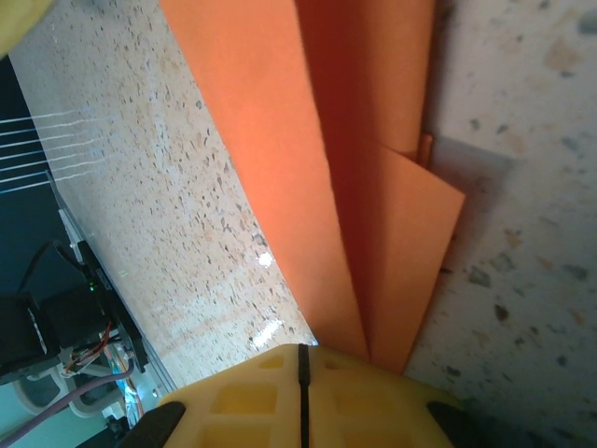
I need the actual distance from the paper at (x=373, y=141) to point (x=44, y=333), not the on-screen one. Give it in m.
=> Straight-line distance, the paper at (x=373, y=141) to point (x=44, y=333): 0.45 m.
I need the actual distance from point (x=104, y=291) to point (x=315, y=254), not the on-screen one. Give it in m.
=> Straight-line distance, point (x=104, y=291) to point (x=315, y=254): 0.43 m.
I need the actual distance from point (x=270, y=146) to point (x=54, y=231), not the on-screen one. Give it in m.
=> Straight-line distance, point (x=270, y=146) to point (x=54, y=231): 0.73 m.
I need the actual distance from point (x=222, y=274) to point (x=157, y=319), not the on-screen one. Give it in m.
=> Straight-line distance, point (x=222, y=274) to point (x=157, y=319): 0.16 m.
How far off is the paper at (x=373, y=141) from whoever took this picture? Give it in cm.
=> In this image, the depth of the paper at (x=373, y=141) is roughly 5 cm.
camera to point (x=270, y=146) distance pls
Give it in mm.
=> Point (x=270, y=146) appears at a camera distance of 67 mm.
